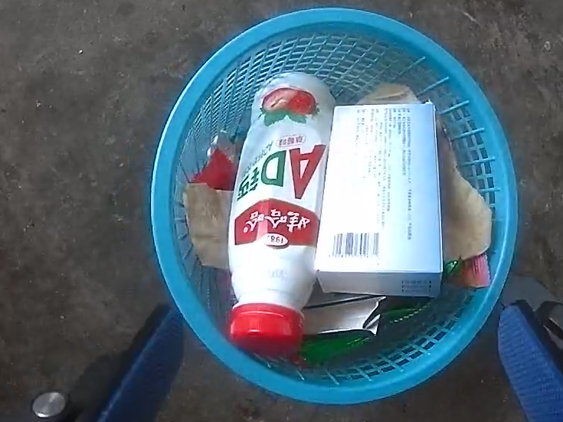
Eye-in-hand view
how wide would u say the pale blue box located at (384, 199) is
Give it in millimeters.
73 millimeters
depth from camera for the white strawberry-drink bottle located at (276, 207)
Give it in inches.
10.8 inches
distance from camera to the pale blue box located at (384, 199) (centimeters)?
28.6 centimeters
